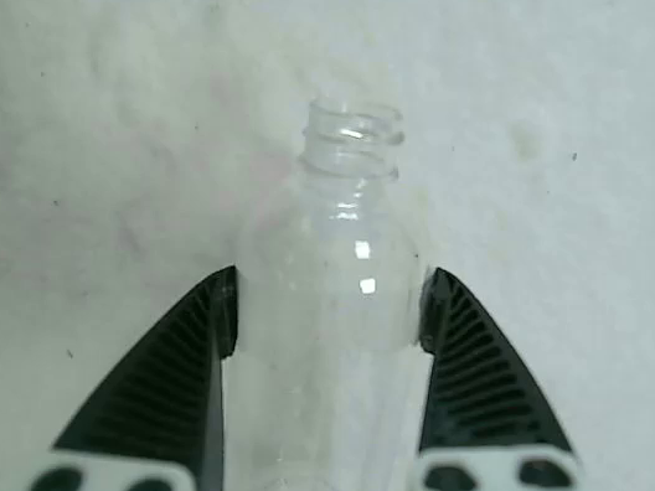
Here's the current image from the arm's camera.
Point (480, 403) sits 94 millimeters from the camera.
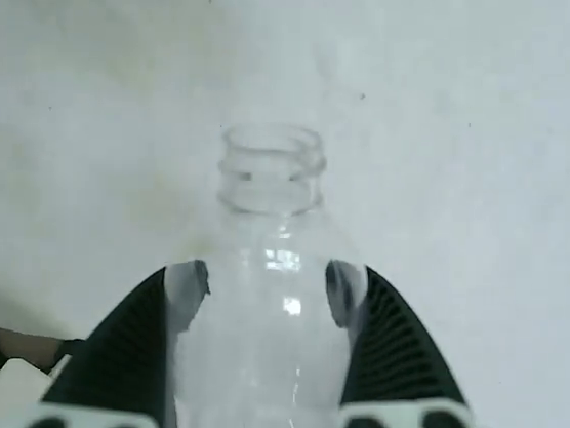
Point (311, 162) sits 181 millimeters from the camera.
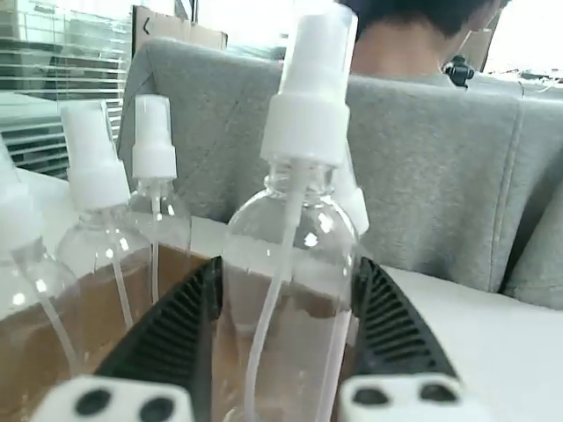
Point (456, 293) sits 436 millimeters from the camera.
